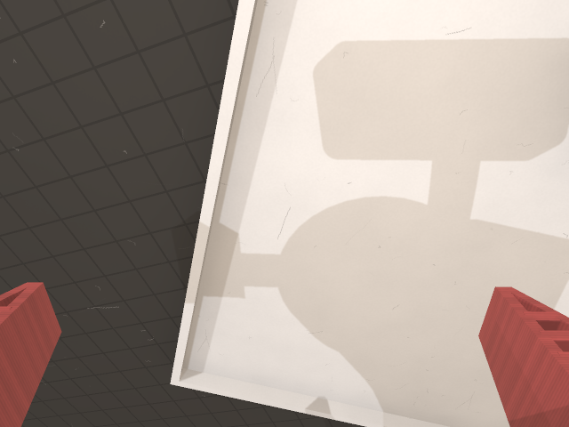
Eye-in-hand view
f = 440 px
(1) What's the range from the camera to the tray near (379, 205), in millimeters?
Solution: 164 mm
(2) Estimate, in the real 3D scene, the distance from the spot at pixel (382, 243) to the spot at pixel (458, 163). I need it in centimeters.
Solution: 4.3 cm
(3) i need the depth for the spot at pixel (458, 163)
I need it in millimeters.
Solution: 152 mm
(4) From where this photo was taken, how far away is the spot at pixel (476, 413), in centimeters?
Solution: 23.9 cm
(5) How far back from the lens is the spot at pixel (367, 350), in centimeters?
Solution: 21.5 cm
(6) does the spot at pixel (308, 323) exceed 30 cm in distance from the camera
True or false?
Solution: false
